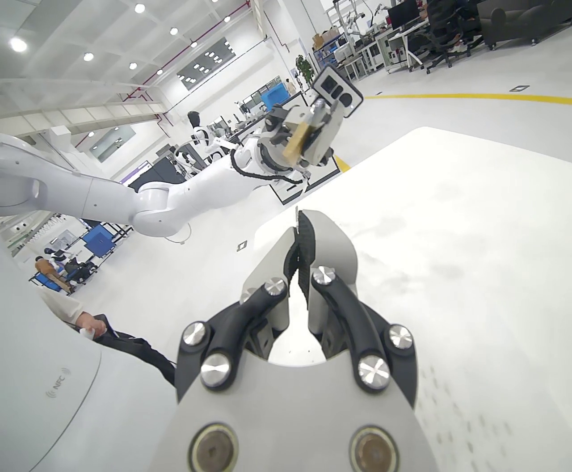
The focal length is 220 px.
### If you measured straight from point [114, 163] to the padlock at [295, 139] with a ruler, what would you get? Use a full sentence.
From point [114, 163] to the padlock at [295, 139] it is 689 cm.

### If you measured straight from point [228, 83] to point [212, 62] with a ruler, what would you get? Use a full sentence.
From point [228, 83] to point [212, 62] it is 65 cm.

### If you measured straight from point [395, 94] to point [430, 432] with a ruler, what would you get? Use a full sentence.
From point [395, 94] to point [430, 432] it is 420 cm.

### If you measured straight from point [223, 61] to point [346, 357] with a ruler, what would you get? Use a full sentence.
From point [223, 61] to point [346, 357] it is 706 cm.

### Which one is more distant from the lens: the padlock at [295, 139] or point [228, 83]? Use a full sentence.
For the padlock at [295, 139] versus point [228, 83], the deeper object is point [228, 83].

### Is point [430, 432] nearer than 30 cm to the camera or not? (yes/no)
Yes.

### What distance is point [346, 357] from the camera at? Use a full sentence.
The photo places point [346, 357] at a depth of 6 cm.

### Which of point [114, 163] or point [395, 94] is the shorter distance from the camera? Use a full sentence.
Checking point [114, 163] against point [395, 94], the one with less depth is point [395, 94].

